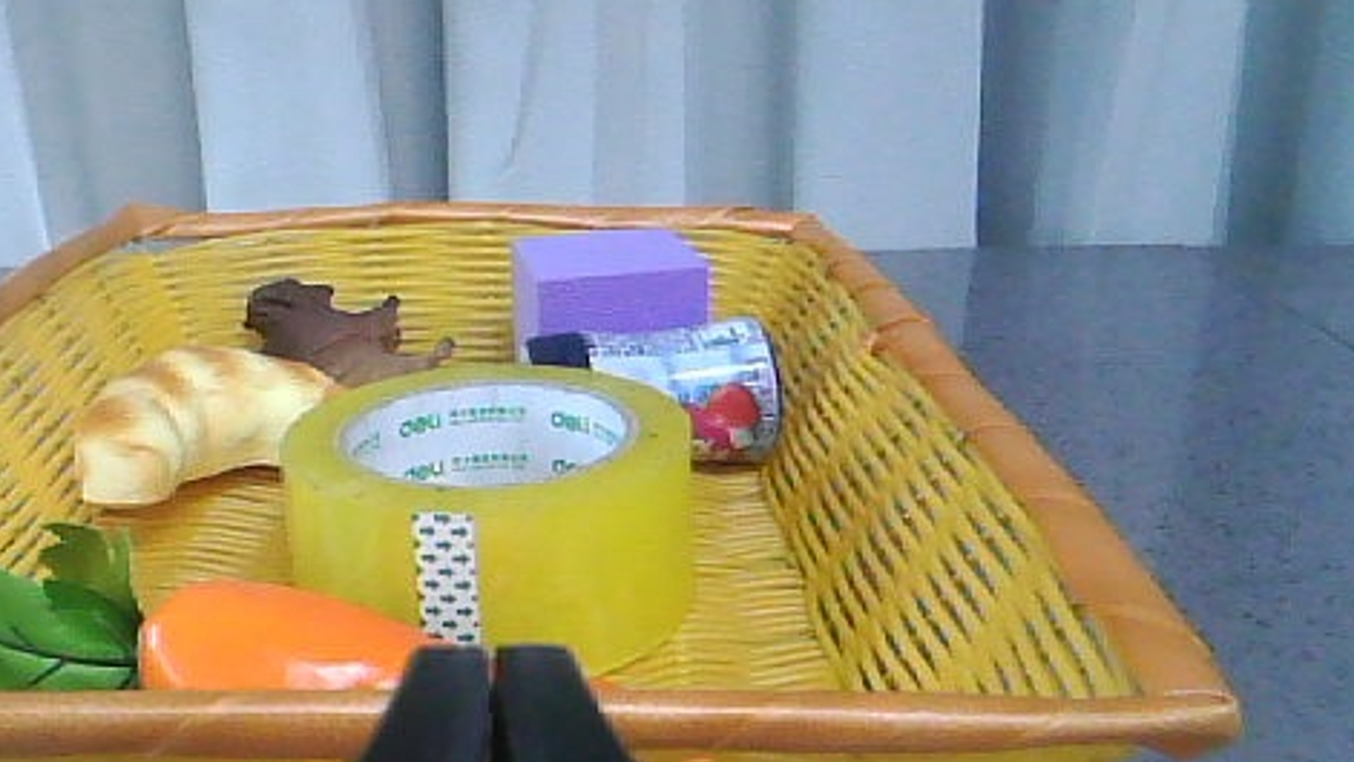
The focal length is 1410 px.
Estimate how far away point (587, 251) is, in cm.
50.5
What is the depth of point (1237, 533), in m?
0.431
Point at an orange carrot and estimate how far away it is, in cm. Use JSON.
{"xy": [283, 636], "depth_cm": 29.8}
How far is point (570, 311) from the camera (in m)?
0.481
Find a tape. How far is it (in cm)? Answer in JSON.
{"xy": [490, 510], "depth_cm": 32.8}
